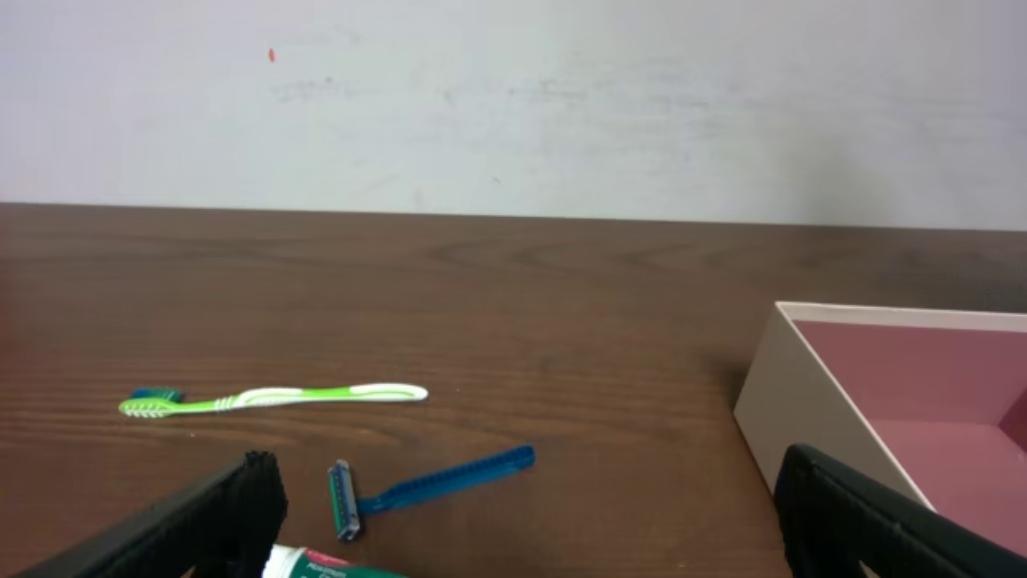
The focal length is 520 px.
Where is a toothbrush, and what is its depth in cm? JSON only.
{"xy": [154, 402], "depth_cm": 32.9}
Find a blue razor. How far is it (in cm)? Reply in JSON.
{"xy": [422, 488], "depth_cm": 28.5}
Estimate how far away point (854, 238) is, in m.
0.629
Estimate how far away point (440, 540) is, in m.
0.265
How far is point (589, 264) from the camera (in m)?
0.532
